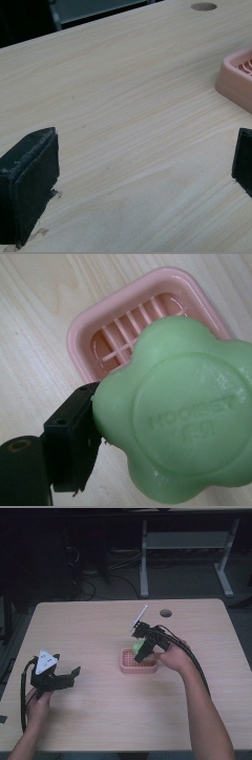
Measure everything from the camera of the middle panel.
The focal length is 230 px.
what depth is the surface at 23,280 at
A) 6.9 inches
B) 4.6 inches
A)
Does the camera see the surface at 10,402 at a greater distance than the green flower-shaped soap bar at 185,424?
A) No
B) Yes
B)
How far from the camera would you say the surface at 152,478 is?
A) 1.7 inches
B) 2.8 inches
B)
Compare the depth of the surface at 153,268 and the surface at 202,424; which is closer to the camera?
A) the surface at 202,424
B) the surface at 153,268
A)
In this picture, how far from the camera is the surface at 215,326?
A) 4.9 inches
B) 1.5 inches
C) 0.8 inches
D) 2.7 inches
A)
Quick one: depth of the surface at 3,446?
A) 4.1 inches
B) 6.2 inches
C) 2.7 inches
C)
